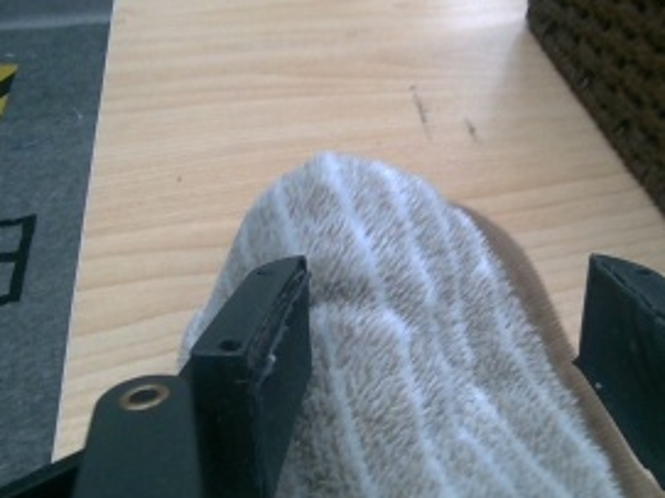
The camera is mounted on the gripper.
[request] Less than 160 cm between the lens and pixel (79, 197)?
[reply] yep
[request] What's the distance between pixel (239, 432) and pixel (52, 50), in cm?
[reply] My estimate is 153 cm.
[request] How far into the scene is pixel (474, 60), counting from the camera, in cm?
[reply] The depth is 28 cm.
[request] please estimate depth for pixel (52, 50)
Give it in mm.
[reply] About 1361 mm from the camera.
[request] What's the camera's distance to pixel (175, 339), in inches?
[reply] Close to 7 in.
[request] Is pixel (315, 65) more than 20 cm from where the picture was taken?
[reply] yep
